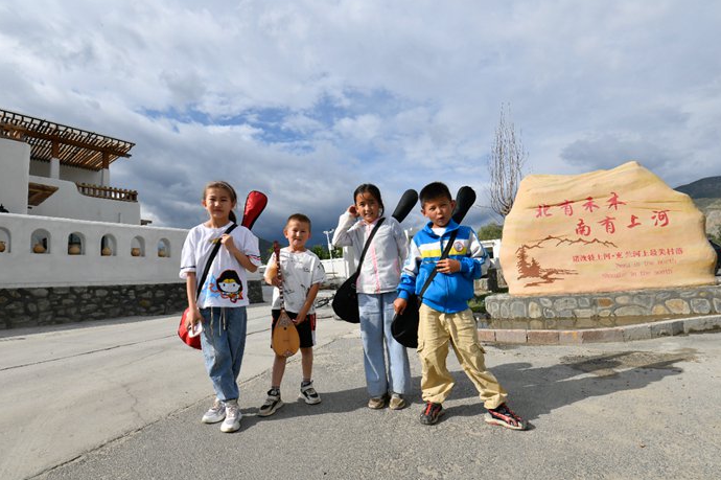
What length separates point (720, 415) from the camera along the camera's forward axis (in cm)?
222

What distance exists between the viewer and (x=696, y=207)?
616 cm

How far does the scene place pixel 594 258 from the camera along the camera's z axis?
640 cm

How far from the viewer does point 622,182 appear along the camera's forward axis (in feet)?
21.1

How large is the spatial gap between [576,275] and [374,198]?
522 cm

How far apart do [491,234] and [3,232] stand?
53735 millimetres

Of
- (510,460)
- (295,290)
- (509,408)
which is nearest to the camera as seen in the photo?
(510,460)

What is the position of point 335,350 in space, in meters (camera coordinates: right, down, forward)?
(-0.31, 1.38, 4.66)

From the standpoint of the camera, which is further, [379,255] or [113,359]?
[113,359]

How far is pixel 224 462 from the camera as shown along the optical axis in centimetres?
191

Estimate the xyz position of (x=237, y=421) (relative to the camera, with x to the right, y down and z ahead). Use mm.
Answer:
(-772, 1145, 2350)

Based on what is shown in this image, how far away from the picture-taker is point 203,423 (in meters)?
2.44

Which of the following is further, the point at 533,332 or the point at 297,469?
the point at 533,332

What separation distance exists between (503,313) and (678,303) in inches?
102

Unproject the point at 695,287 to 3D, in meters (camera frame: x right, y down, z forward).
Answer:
(5.25, 0.74, 5.84)

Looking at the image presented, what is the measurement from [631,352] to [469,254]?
9.56 feet

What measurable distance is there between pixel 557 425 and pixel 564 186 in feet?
18.4

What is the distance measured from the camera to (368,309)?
2.74 metres

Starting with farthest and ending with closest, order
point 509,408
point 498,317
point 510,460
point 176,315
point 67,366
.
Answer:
point 176,315
point 498,317
point 67,366
point 509,408
point 510,460

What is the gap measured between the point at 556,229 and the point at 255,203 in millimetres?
5767

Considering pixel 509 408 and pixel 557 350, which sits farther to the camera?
pixel 557 350

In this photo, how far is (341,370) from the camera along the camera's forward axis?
3.70m

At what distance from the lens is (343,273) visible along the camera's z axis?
22812mm
